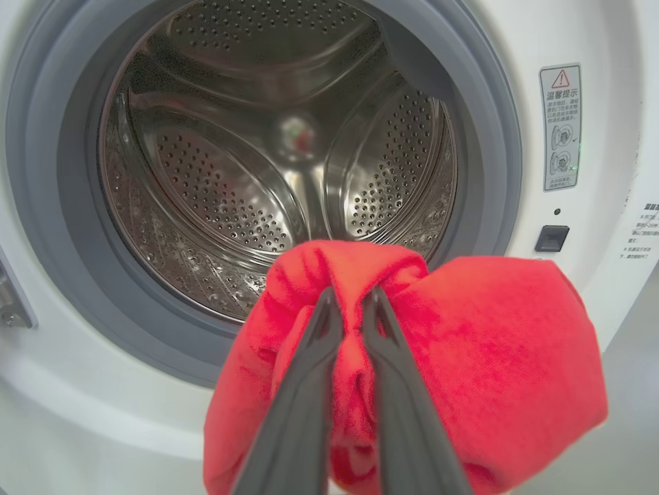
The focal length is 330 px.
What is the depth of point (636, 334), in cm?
93.2
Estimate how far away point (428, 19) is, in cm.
17.6
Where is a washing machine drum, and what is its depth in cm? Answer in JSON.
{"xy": [274, 138], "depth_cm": 54.7}
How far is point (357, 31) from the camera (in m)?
0.45
